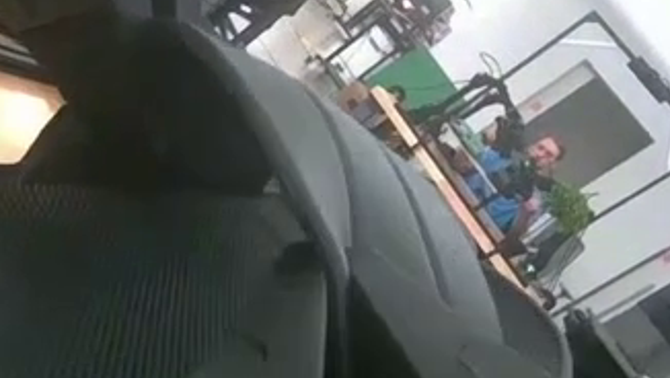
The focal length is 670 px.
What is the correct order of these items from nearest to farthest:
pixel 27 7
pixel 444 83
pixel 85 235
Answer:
pixel 27 7 → pixel 85 235 → pixel 444 83

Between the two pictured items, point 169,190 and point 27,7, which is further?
point 169,190

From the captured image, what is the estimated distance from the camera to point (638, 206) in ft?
11.569

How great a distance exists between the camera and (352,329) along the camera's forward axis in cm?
8.2

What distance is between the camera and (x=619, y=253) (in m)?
3.502

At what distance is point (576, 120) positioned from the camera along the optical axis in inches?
137.91

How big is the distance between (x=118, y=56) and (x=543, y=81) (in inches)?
143.96

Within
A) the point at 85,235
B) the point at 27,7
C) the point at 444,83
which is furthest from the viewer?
the point at 444,83

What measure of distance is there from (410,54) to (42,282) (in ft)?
11.417

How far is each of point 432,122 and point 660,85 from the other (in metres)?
1.141

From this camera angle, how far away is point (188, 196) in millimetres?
145

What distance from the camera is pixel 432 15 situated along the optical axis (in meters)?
3.720

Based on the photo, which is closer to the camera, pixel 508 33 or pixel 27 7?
pixel 27 7

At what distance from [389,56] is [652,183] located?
1.453 meters

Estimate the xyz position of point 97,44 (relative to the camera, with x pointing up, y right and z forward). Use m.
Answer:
(0.027, -0.045, 0.121)

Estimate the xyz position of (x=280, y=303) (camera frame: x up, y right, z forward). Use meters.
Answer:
(-0.014, -0.007, 0.082)

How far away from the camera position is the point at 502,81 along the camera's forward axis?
11.630 feet

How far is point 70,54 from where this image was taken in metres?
0.123

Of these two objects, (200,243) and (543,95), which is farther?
(543,95)

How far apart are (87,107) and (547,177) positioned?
135.74 inches

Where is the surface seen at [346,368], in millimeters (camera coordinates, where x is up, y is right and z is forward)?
(-22, 1, 82)

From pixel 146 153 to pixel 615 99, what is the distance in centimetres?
367.7

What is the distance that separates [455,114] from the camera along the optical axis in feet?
11.322
